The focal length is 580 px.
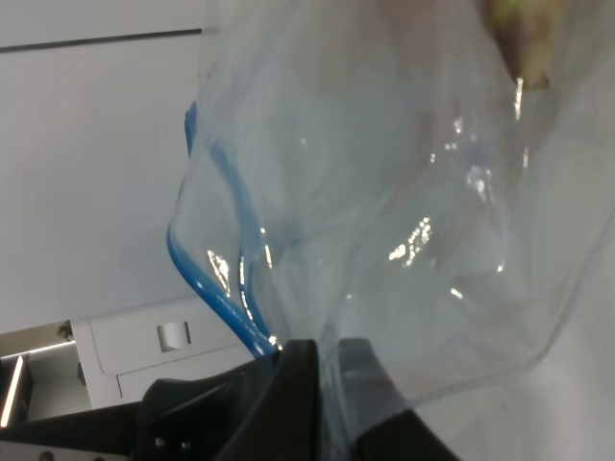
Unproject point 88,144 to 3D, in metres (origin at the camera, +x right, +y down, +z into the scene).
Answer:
(-0.279, -0.116, 0.752)

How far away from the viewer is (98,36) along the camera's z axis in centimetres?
66.6

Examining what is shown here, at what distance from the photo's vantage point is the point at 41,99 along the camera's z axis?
0.694 meters

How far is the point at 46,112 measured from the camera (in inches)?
27.79

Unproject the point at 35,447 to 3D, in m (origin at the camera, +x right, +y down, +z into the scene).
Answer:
(-0.039, 0.031, 0.085)

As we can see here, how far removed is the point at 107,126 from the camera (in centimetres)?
74.1

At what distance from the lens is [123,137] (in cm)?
76.1

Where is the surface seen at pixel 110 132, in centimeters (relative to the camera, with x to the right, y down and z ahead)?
(-25.1, -13.2, 74.8)

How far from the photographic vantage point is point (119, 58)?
688mm

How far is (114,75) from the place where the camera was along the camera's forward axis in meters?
0.699

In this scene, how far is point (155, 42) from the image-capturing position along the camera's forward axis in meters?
0.689

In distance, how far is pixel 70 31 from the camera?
2.146ft
